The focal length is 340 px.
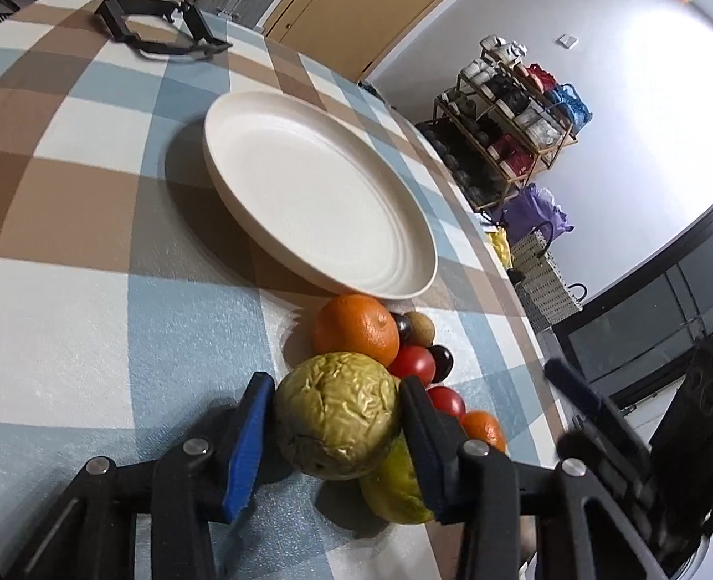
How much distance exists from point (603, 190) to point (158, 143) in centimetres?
185.0

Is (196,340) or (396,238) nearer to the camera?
(196,340)

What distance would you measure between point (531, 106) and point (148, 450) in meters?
1.81

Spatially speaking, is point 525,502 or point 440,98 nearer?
point 525,502

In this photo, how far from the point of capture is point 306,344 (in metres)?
0.16

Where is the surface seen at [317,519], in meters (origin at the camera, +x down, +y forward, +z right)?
(0.094, 0.116, -0.014)

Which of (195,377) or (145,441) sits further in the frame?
(195,377)

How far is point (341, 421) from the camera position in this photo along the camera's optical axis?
9.7cm

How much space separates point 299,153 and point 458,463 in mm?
238

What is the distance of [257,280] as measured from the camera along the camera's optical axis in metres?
0.16

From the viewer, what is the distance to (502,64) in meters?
1.37

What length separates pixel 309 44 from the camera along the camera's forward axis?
1907 mm

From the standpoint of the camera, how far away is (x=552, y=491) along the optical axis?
0.208ft

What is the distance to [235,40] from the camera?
1.071 ft

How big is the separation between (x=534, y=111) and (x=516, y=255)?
2.625 feet

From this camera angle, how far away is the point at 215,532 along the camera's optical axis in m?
0.09

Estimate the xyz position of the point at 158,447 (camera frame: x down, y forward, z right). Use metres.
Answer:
(0.054, 0.093, -0.067)

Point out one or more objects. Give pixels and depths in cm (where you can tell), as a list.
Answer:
- checked tablecloth (41, 290)
- green citrus (393, 484): 11.0 cm
- wrinkled yellow-green fruit (337, 415): 9.8 cm
- empty cream plate (318, 196): 23.3 cm
